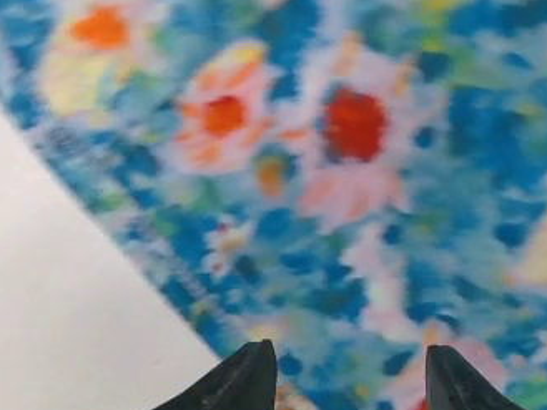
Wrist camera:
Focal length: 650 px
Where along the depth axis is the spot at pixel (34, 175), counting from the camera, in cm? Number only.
20.7

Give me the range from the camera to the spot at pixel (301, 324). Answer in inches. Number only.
8.1

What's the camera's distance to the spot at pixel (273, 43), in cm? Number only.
18.6

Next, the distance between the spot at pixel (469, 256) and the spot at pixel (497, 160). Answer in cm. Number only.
3.0

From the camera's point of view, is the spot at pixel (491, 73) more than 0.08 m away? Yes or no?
yes

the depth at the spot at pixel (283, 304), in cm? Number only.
20.6

